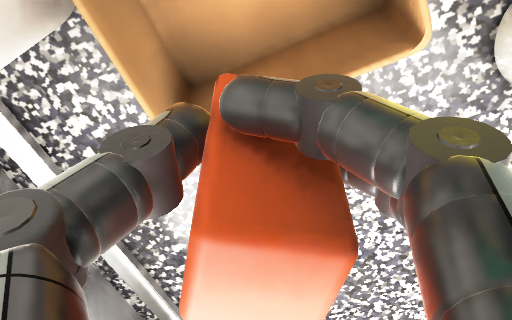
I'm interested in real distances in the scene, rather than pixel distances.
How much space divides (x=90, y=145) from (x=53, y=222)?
0.798ft

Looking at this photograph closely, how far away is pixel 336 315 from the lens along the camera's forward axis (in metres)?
0.418

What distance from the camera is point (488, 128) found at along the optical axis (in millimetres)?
78

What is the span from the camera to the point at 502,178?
2.56 inches

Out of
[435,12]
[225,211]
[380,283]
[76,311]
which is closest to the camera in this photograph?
[76,311]

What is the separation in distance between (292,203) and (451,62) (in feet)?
0.732

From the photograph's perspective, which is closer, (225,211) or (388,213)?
(225,211)

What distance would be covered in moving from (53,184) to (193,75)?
19.1 cm

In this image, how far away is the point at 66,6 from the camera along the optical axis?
0.236 m

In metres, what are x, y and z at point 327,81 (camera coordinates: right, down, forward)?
(0.017, -0.019, 0.101)

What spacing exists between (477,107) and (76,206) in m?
0.281

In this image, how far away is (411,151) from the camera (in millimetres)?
76

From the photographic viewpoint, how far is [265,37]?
259 millimetres

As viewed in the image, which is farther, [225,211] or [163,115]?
[163,115]

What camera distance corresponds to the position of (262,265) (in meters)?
0.092

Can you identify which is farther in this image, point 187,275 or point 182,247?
point 182,247

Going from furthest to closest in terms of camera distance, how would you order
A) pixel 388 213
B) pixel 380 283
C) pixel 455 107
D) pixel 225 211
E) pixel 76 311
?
pixel 380 283, pixel 455 107, pixel 388 213, pixel 225 211, pixel 76 311

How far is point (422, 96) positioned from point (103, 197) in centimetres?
24.8

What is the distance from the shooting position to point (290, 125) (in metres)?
0.101

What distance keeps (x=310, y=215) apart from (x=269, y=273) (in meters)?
0.016

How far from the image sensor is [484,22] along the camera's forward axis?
0.257 meters

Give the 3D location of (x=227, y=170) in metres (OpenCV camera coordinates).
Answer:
(-0.007, 0.003, 0.102)

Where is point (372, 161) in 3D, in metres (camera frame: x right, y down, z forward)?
(0.024, 0.000, 0.084)
